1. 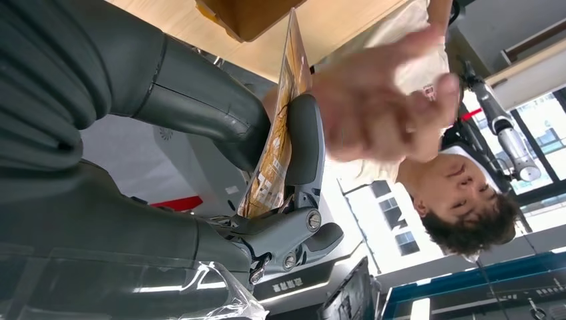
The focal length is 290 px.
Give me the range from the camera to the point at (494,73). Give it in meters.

2.11 m

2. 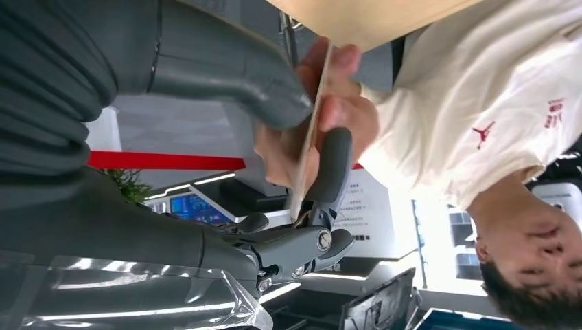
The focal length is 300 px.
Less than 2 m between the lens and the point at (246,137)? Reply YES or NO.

YES

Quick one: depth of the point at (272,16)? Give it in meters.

1.25 m

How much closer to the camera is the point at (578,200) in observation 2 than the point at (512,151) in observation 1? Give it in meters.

0.24 m

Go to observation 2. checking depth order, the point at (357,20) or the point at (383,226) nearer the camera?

The point at (357,20)

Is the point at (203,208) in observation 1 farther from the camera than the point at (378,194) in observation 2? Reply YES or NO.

NO

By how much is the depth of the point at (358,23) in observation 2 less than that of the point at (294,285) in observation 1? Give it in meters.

4.97 m

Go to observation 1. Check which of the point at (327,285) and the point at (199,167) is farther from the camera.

The point at (327,285)

